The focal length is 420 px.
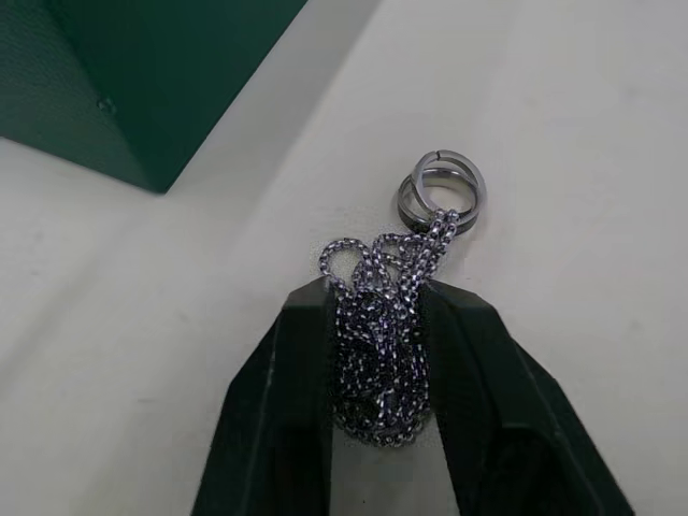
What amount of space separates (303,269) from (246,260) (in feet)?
0.050

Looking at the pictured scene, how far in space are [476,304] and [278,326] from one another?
3.6 centimetres

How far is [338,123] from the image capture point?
13.4 centimetres

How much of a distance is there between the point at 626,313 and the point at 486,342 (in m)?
0.060

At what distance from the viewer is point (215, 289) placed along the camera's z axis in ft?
0.346

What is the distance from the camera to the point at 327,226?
0.377 ft

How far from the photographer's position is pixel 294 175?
0.124m

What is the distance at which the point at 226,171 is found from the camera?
0.125 m

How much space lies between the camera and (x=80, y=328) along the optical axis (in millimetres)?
101

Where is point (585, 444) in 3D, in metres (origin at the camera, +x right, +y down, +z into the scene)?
(0.034, 0.026, 0.058)

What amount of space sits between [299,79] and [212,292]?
8.4 centimetres

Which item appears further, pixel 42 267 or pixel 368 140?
pixel 368 140

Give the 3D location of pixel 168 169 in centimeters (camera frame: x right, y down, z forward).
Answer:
(-4.9, -2.5, 11.8)

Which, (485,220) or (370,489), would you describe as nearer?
(370,489)

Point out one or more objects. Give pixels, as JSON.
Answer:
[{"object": "chain", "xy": [391, 313]}]

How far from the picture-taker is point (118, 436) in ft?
0.290

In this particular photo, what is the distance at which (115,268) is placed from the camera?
4.28 inches

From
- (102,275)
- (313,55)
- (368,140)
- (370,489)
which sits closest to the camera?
(370,489)
